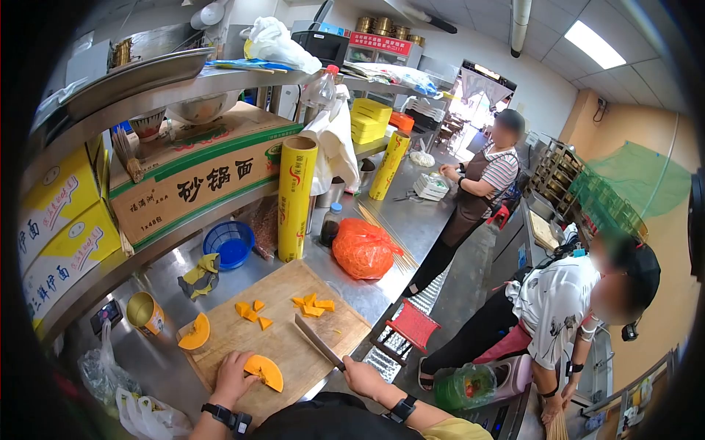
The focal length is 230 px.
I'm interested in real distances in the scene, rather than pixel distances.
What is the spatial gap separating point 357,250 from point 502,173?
1.050 metres

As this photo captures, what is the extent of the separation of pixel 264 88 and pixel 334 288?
27.32 inches

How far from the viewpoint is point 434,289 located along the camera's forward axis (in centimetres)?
196.4

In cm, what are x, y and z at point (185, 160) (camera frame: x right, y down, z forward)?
(-31.7, -11.7, 30.2)

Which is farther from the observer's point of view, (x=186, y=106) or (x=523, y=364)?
(x=523, y=364)

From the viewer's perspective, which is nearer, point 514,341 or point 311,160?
point 311,160

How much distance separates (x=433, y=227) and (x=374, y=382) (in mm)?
919

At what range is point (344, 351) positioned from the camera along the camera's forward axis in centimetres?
54.0

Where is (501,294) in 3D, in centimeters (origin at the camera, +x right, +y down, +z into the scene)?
(58.6, 28.9, 78.8)

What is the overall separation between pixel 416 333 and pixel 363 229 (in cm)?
81.8

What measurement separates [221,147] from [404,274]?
2.439ft

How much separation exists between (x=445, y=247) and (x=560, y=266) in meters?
1.059

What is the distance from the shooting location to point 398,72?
867 mm

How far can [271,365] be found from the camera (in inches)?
16.40

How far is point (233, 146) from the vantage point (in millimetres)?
394

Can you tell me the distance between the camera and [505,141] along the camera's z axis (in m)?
1.166

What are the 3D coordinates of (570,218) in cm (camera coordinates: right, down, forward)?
(290.4, -10.3, 213.5)

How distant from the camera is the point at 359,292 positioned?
72.9 cm

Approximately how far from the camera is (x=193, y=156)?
320 mm

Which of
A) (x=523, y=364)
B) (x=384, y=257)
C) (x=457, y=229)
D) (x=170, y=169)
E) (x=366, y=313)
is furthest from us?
(x=457, y=229)

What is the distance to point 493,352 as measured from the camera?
2.392 ft

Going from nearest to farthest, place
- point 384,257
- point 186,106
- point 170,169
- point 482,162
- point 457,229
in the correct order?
point 170,169 → point 186,106 → point 384,257 → point 482,162 → point 457,229

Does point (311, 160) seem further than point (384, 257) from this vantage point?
No
